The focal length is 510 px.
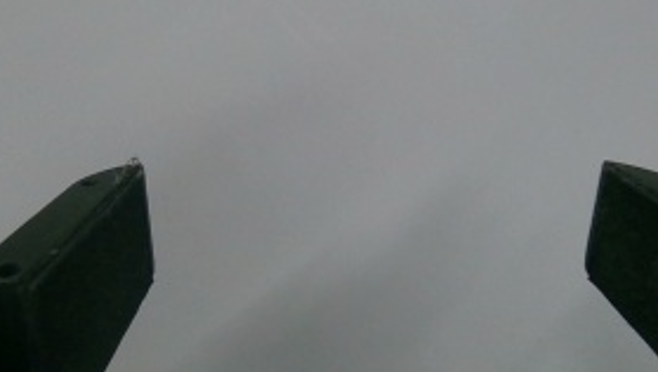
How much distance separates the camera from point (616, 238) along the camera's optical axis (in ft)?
0.300

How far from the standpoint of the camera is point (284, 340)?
0.443 feet

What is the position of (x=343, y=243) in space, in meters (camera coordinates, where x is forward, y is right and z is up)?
(0.148, 0.004, -0.016)

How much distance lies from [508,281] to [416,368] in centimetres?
3.5

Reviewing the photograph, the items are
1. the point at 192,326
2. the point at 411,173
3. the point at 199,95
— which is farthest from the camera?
the point at 199,95

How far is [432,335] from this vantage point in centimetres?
13.4

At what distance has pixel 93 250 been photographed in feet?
0.247

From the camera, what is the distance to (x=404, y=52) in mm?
186

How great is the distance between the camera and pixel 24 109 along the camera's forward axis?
0.180 m

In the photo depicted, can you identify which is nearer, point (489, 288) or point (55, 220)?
point (55, 220)

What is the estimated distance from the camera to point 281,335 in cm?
13.5

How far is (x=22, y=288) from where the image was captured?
0.198ft

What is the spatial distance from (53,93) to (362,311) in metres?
0.138

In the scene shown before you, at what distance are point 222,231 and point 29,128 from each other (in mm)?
85

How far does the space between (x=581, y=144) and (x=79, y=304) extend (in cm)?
14.9

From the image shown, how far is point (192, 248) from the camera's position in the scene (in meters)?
0.149

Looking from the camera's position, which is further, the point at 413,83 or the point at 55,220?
the point at 413,83

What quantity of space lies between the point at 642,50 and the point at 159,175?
0.173 meters

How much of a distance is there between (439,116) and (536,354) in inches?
3.07

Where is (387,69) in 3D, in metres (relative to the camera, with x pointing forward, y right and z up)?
(0.183, 0.021, 0.042)

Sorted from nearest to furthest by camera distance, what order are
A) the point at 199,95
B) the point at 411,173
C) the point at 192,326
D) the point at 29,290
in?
1. the point at 29,290
2. the point at 192,326
3. the point at 411,173
4. the point at 199,95

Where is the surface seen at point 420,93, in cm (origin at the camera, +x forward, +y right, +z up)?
(17.6, 3.2, 3.2)
